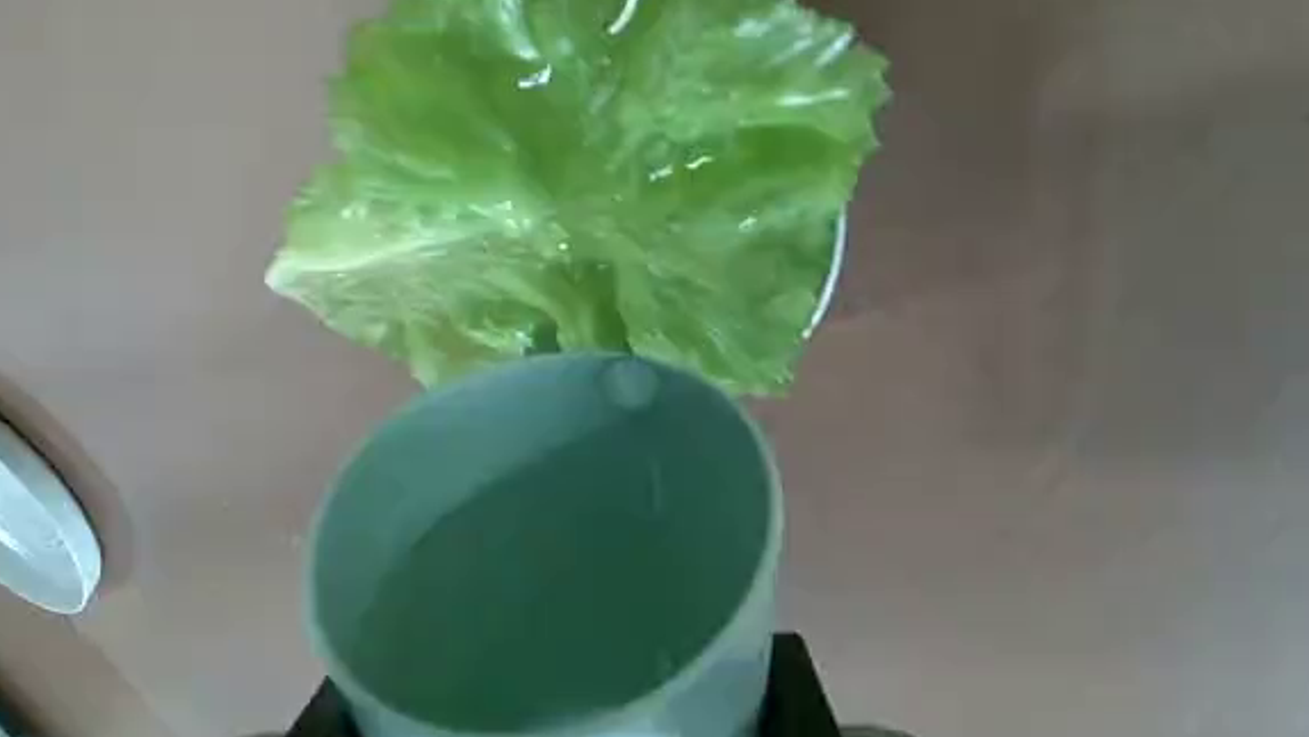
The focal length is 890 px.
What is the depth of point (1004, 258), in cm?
21.9
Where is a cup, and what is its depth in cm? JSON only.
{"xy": [546, 551], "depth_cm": 16.5}
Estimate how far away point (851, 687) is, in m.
0.33
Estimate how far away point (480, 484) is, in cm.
15.4
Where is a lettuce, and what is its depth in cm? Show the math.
Location: (600, 140)
Edges: (348, 48), (840, 208)
Size in the image = √((840 − 348)² + (208 − 48)²) = 517 px
Real size ≈ 10.9 cm
Depth = focal length × real size ÷ size in the image = 890 × 10.9 ÷ 517 = 18.8 cm
